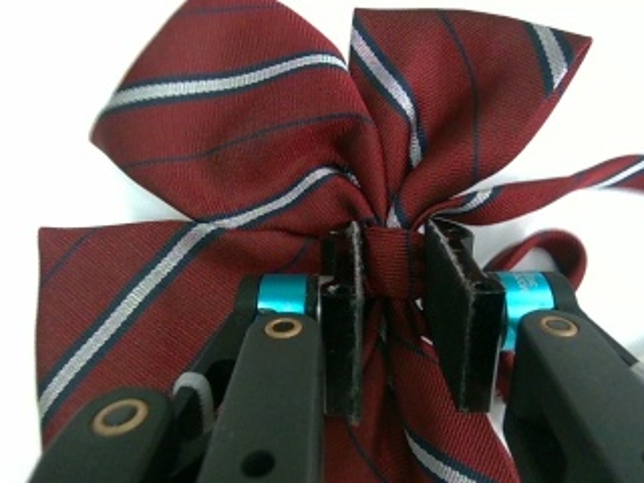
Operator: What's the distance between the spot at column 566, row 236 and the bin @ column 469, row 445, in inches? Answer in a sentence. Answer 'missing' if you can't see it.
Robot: missing
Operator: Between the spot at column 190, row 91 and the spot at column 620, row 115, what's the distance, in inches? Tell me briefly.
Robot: About 5.0 in apart.
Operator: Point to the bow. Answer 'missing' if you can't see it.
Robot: column 254, row 129
